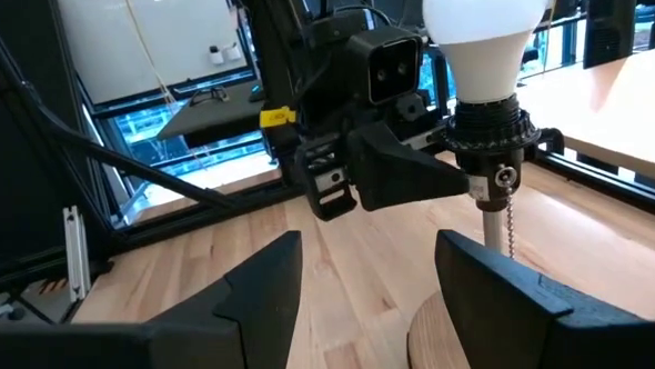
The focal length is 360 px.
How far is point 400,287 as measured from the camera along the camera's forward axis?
15.80 inches

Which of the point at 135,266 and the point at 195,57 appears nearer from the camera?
the point at 135,266

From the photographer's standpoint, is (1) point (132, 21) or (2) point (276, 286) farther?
(1) point (132, 21)

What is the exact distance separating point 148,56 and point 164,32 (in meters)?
0.218

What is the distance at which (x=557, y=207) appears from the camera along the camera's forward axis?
459 millimetres

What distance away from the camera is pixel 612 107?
0.751m

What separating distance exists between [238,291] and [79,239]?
0.642 m

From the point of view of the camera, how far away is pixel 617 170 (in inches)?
22.91

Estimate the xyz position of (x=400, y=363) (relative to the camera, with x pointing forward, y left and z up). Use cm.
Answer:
(31.6, -6.5, -15.9)

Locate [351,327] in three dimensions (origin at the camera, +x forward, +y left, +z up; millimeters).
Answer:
(367, -25, -146)

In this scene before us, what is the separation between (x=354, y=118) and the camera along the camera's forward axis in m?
0.289

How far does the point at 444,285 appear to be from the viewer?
0.098 meters

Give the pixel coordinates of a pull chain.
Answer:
[509,220]

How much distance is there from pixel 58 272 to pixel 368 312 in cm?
57.3

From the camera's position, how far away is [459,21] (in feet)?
0.572

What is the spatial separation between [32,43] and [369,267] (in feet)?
5.859

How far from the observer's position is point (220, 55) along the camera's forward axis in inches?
105.48

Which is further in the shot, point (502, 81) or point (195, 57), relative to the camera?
point (195, 57)
